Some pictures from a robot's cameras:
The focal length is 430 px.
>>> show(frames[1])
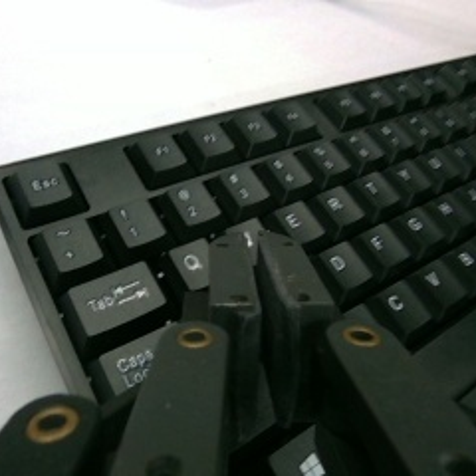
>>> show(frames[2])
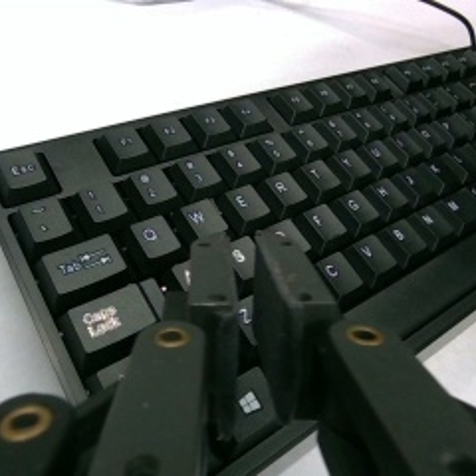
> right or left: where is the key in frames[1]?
left
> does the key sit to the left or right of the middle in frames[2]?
left
